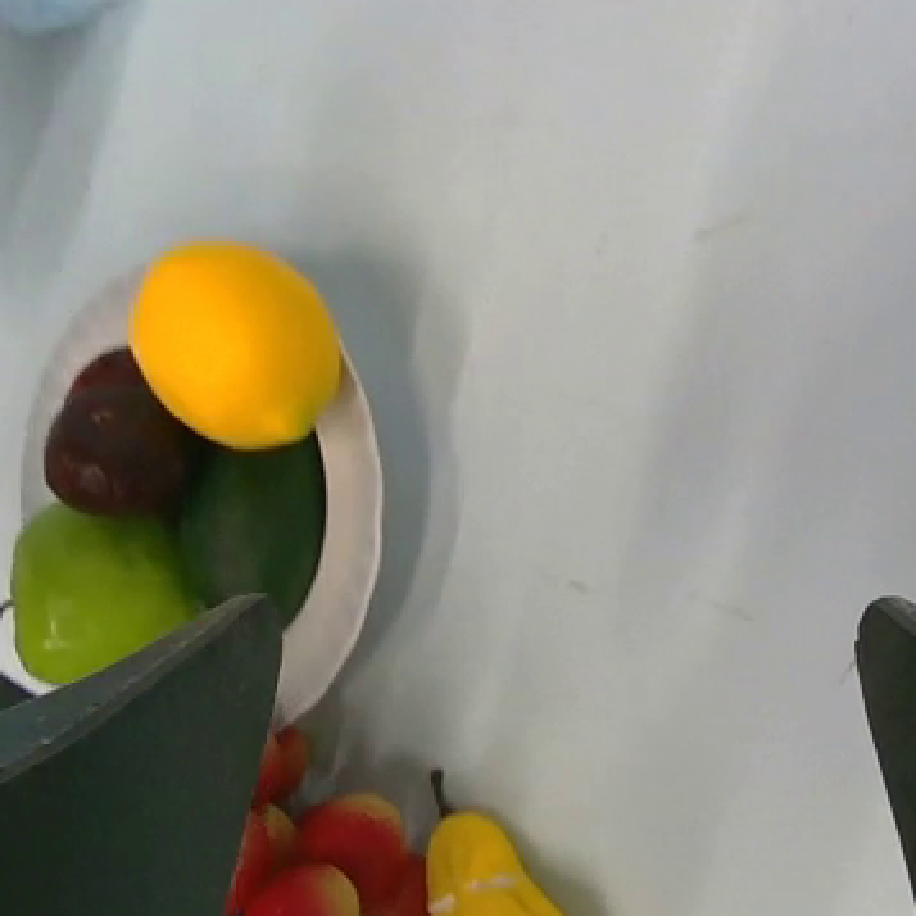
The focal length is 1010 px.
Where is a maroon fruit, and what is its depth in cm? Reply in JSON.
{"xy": [116, 434], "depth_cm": 35.7}
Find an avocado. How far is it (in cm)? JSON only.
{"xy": [257, 524], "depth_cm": 38.1}
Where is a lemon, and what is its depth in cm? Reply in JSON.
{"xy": [237, 347], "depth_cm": 33.4}
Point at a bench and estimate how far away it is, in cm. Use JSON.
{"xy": [771, 270], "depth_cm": 34.3}
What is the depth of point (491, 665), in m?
0.40
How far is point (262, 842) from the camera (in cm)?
35.5
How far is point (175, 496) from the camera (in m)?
0.38
